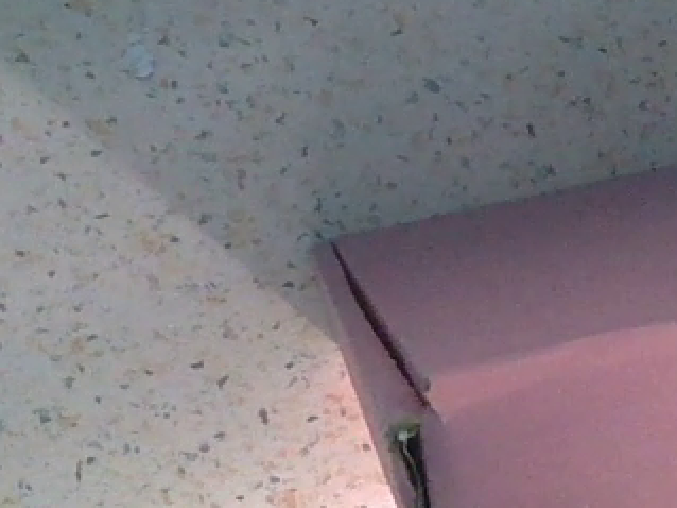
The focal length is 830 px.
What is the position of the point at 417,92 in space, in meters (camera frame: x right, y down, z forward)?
(0.021, -0.042, 0.215)

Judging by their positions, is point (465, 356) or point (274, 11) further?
point (274, 11)

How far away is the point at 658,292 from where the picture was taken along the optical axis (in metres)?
0.099

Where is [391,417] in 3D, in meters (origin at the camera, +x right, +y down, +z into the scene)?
(0.006, 0.018, 0.092)

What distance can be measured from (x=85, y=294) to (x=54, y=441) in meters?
0.038

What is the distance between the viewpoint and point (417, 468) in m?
0.088

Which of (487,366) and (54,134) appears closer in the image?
(487,366)

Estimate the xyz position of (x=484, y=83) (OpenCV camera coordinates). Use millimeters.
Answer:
(39, -45, 216)

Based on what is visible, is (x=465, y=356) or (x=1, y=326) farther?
(x=1, y=326)

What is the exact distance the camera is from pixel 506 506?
0.263 ft

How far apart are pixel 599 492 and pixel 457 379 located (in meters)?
0.019

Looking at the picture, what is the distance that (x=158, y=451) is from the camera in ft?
0.718

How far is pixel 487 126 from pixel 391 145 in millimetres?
26

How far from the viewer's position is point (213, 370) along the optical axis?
0.714 ft

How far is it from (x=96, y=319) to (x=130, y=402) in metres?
0.023

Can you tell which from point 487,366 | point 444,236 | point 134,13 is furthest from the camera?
point 134,13

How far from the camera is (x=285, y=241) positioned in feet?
0.708

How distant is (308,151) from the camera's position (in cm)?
21.4

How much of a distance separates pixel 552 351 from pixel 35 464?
169 mm

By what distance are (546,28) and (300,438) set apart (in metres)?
0.127

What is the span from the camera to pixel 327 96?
21.3 centimetres

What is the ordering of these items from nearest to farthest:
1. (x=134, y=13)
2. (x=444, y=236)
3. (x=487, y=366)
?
1. (x=487, y=366)
2. (x=444, y=236)
3. (x=134, y=13)

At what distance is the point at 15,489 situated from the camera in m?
0.216
